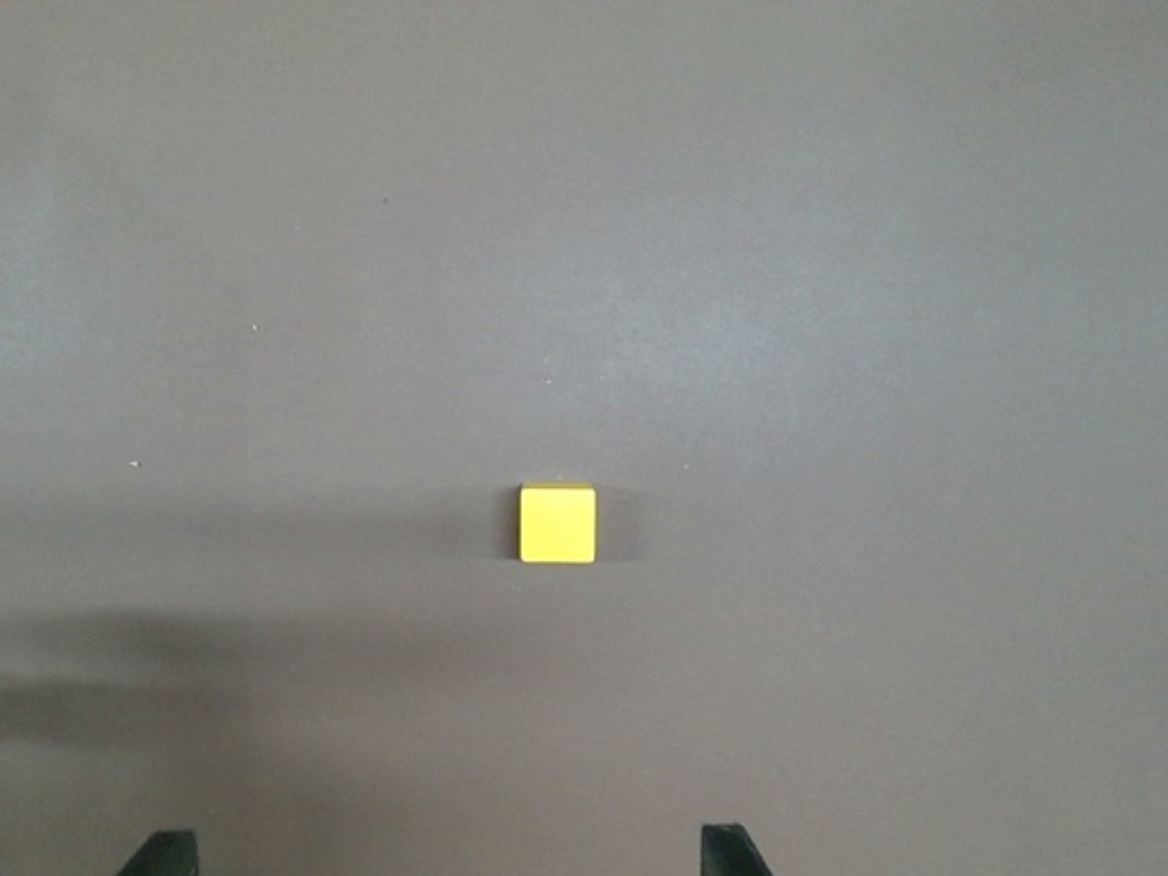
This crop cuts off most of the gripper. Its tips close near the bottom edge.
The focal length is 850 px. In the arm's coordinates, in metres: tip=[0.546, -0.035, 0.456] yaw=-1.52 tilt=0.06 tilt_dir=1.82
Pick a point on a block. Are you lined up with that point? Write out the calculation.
Block: at (562, 527)
Where the gripper would land: (523, 540)
Gap right in the image ~ 0.025 m
Gap up in the image ~ 0.009 m
Image right, in the arm's axes = (cos(yaw), sin(yaw)) = (cos(-1.52), sin(-1.52)) = (0.051, -0.999)
Image up, in the arm's axes = (-sin(yaw), cos(yaw)) = (0.999, 0.051)
Move = gap right * image right + gap up * image up = 0.025 * (0.051, -0.999) + 0.009 * (0.999, 0.051) = (0.010, -0.025) m
Goal = tip + move = (0.546, -0.035) + (0.010, -0.025) = (0.556, -0.060) m
Length of the move = sqrt(0.010**2 + (-0.025)**2) = 0.027 m
Lined up (within 0.02 m)? 0.027 >= 0.02, so no
